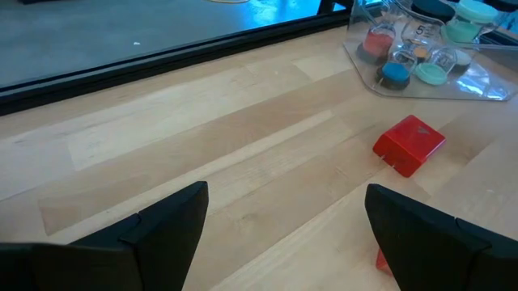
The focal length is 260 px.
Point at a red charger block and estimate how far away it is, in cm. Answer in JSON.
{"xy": [407, 144], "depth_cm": 25.6}
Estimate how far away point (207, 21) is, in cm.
211.2
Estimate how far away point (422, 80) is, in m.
0.375
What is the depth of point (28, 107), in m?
0.257
